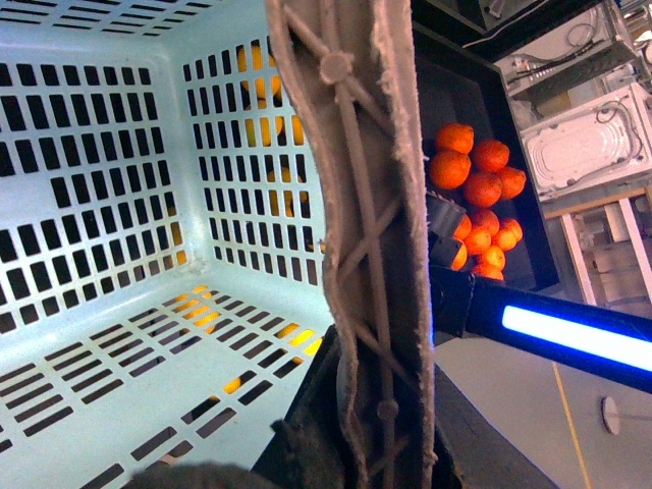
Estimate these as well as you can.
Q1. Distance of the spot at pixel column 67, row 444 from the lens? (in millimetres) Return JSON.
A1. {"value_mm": 216}

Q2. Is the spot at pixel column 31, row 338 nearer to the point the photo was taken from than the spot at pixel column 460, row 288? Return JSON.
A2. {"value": true}

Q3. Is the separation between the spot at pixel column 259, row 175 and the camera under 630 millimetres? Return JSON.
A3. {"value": true}

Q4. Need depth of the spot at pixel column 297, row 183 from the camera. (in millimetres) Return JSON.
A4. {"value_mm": 281}

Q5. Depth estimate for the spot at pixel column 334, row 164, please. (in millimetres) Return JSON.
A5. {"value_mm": 67}

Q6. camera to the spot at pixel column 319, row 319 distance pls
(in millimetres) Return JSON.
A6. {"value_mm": 295}

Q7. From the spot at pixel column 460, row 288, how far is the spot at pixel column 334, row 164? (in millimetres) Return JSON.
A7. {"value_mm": 321}

